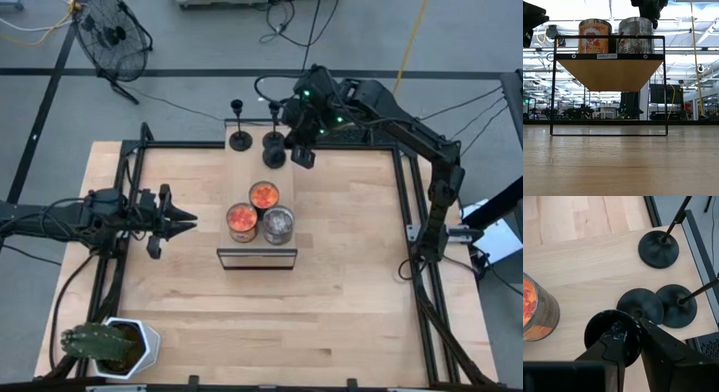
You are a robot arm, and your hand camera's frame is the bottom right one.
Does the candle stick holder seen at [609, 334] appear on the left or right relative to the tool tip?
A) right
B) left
B
